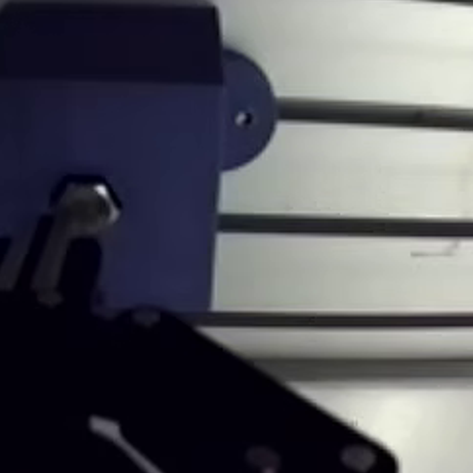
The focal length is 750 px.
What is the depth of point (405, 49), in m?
0.259
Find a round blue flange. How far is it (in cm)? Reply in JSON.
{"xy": [249, 92], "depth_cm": 25.9}
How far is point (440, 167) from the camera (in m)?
0.283
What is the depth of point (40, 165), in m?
0.205
